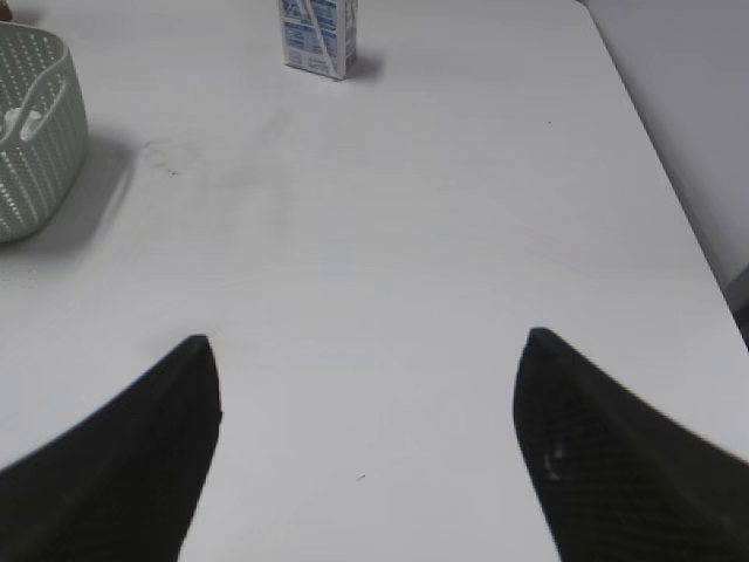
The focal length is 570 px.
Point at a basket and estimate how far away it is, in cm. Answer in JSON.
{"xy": [32, 139], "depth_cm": 38.7}
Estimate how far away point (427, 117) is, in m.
0.52
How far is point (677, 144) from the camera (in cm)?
51.0
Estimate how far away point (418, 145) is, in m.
0.50
